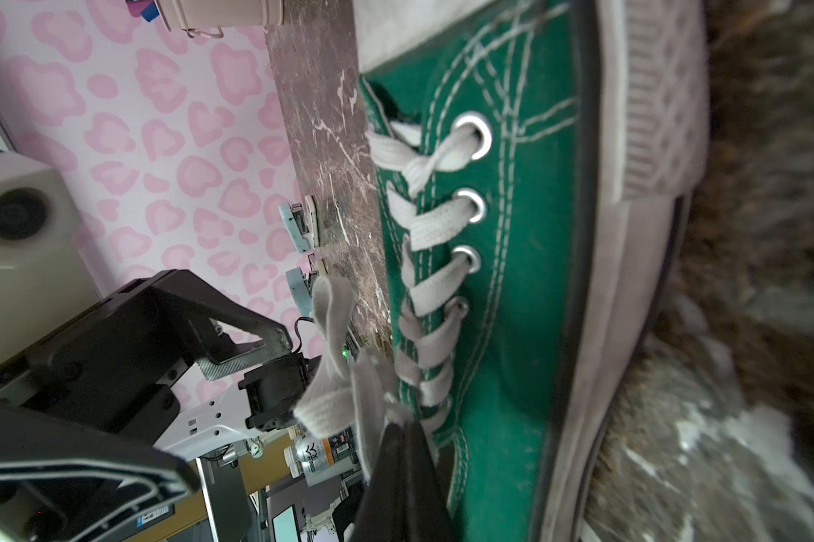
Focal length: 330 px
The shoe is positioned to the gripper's right.
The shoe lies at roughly 6 centimetres from the camera.
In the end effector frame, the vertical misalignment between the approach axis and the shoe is 8 centimetres up.
